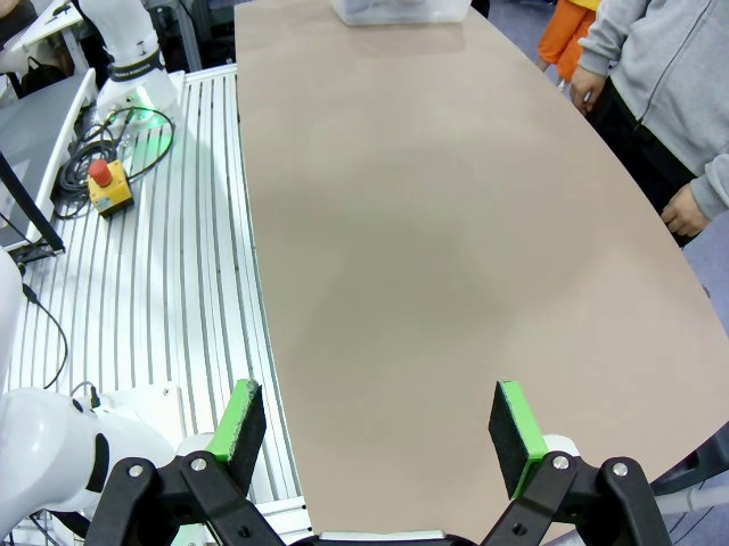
Camera-to-bare tan worktop @ (456, 250) range in cm? Leave out the unit.
47.7
Which object, point (32, 307) or point (564, 46), has more distance to the camera?
point (564, 46)
Which one is more in the foreground, point (238, 356) or point (81, 181)?
point (238, 356)
Let me check the distance from point (382, 325) to the bare tan worktop @ (456, 250). In cm, please. Leave out the unit.
13.2
Does point (222, 266) lie beyond 40 centimetres of the camera?
yep
